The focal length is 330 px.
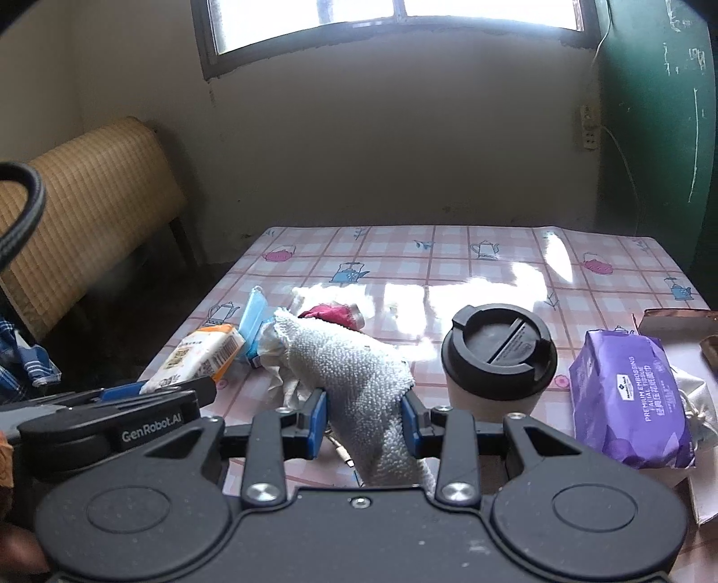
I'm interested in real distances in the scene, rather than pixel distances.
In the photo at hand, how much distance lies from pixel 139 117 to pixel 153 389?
1.44m

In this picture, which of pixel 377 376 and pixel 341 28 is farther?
pixel 341 28

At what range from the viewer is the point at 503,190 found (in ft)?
3.57

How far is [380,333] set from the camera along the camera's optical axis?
0.43 metres

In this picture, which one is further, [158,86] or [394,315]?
[158,86]

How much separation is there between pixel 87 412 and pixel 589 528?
0.523ft

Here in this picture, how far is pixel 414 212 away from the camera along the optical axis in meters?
1.20

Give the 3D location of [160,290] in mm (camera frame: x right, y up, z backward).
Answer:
(-994, 124, -1439)

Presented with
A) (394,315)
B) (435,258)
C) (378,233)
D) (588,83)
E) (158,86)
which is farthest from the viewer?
(158,86)

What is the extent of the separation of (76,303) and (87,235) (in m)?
0.23

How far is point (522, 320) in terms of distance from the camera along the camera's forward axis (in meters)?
0.23

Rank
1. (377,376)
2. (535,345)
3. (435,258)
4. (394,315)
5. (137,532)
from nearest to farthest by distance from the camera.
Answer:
(137,532)
(377,376)
(535,345)
(394,315)
(435,258)

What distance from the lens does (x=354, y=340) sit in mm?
150

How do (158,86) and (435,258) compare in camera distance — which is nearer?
(435,258)

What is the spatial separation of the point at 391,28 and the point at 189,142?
2.868ft

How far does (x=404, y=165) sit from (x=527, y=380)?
3.483 ft

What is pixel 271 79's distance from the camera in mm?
925

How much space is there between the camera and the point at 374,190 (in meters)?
1.16

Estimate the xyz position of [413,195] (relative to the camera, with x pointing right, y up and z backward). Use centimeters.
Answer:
(18.7, 43.9, -115.5)

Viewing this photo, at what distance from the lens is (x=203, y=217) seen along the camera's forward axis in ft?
4.24

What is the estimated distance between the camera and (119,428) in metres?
0.09

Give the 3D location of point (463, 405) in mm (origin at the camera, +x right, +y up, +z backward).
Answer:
(74, -65, -230)

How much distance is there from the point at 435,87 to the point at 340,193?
528mm
